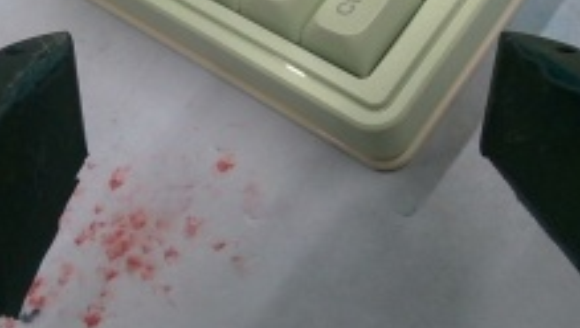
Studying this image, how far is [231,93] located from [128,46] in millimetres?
43

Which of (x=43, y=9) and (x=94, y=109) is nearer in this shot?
(x=94, y=109)

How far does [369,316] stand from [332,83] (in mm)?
50

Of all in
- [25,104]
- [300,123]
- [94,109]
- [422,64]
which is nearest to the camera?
[25,104]

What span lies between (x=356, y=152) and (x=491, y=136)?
37 mm

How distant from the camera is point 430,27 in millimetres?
122

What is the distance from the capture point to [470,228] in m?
0.13

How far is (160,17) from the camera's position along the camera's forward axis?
0.495 feet

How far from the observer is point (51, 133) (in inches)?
3.57

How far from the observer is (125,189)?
0.510ft

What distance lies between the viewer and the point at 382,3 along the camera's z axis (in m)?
0.12

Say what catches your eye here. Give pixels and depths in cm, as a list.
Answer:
- Ctrl key (361,9): 12.0 cm

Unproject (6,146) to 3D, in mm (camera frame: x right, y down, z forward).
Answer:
(-39, -2, 77)

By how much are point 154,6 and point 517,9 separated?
91 millimetres

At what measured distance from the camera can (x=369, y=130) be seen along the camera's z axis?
4.78 inches

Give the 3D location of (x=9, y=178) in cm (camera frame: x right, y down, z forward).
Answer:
(-3.9, 0.2, 7.7)

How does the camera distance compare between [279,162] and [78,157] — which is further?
[279,162]

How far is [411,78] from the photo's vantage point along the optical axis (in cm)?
12.2
